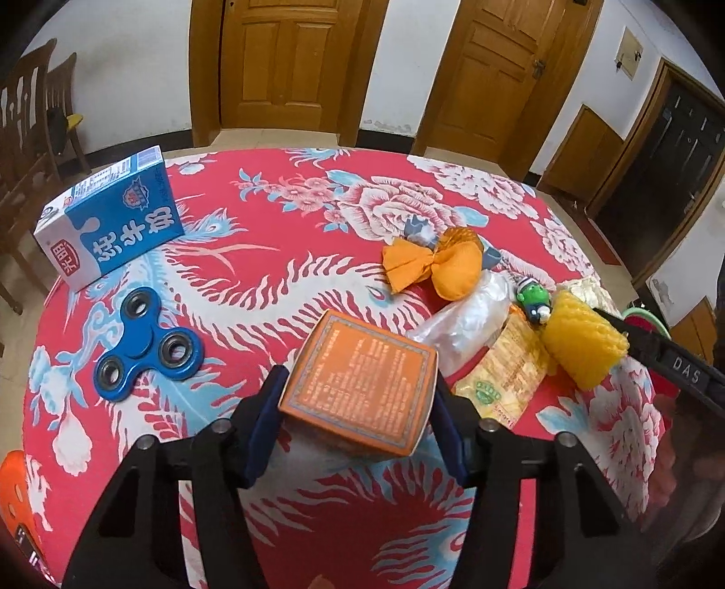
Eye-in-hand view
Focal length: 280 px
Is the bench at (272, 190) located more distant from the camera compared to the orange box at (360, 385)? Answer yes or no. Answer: Yes
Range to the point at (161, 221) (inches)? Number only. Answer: 6.0
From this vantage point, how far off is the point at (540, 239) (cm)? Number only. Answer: 26.4
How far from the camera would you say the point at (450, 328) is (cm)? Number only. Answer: 12.8
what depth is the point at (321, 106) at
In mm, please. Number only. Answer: 1411
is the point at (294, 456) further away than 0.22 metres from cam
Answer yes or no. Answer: No
